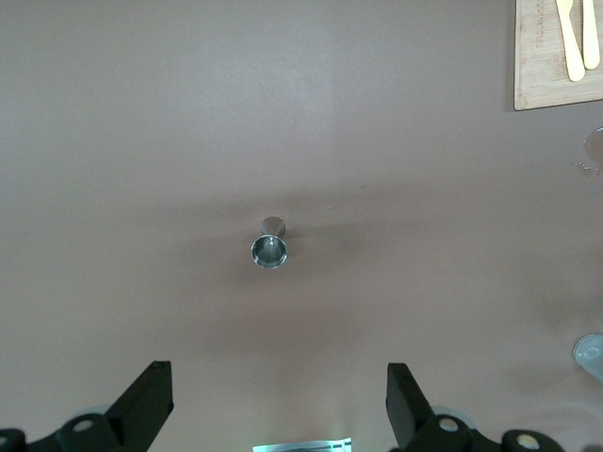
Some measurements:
**Question:** Which way and how far, horizontally and vertically, to line the fingers up with the conical metal jigger? A rough figure will do. Tell me briefly.
**Answer:** Slide 4 centimeters left and 1 centimeter up.

**Question:** Along the tool's pointing axis, how far past the tip is the conical metal jigger? A rough figure will do. Tell me briefly.
**Answer:** Roughly 33 centimeters ahead of the tips.

